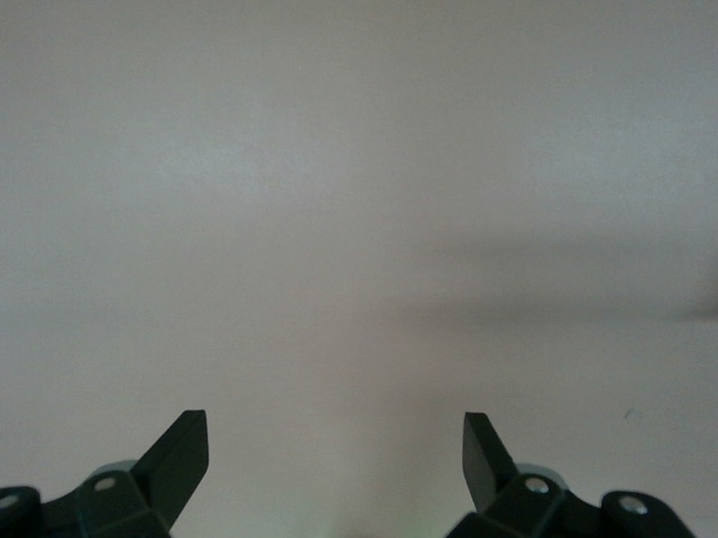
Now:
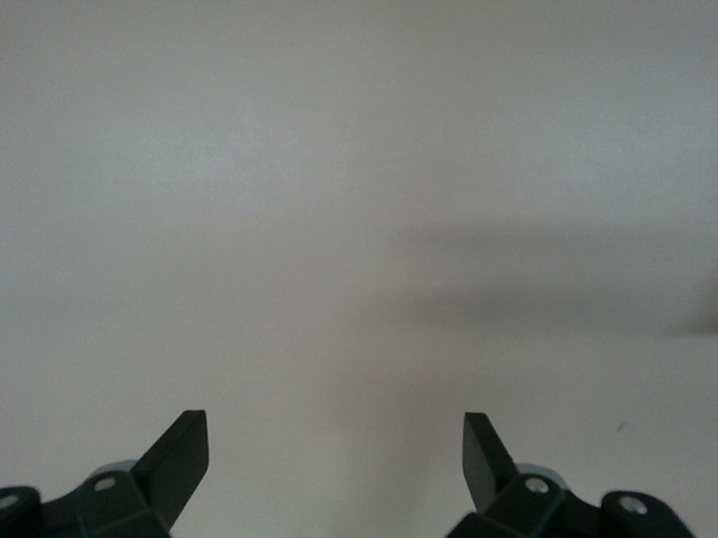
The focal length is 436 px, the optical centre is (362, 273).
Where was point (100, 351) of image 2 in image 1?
[113, 338]
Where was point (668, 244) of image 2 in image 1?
[673, 230]
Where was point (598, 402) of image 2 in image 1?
[604, 391]
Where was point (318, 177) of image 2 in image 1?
[321, 167]
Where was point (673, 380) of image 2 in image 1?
[682, 368]
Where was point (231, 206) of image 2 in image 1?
[238, 196]
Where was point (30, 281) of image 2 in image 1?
[48, 271]
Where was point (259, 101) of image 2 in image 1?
[264, 93]
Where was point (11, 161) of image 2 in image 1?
[31, 156]
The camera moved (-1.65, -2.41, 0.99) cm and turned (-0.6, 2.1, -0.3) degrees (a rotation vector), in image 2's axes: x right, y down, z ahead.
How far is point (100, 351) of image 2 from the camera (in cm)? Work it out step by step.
Match in image 1: (113, 338)
Lens distortion: small
Without the rotation = (113, 338) rotated by (0.6, -2.1, 0.3) degrees = (91, 333)
Parallax in y = 333 - 351 = -18 px
Pixels from centre = 333 - 273 = 60 px
Depth = (focal length · move down - pixels from centre · move ahead) / parallax = (436 · (-2.41) - 60 · 0.99) / (-18) = (-1050.76 - 59.4) / (-18) = -1110.16 / (-18) = 61.7 cm
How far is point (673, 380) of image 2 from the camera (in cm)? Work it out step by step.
Match in image 1: (682, 368)
Lens distortion: small
Without the rotation = (682, 368) rotated by (0.6, -2.1, 0.3) degrees = (657, 362)
Parallax in y = 362 - 380 = -18 px
Pixels from centre = 362 - 273 = 89 px
Depth = (focal length · move down - pixels from centre · move ahead) / parallax = (436 · (-2.41) - 89 · 0.99) / (-18) = (-1050.76 - 88.11) / (-18) = -1138.87 / (-18) = 63.3 cm
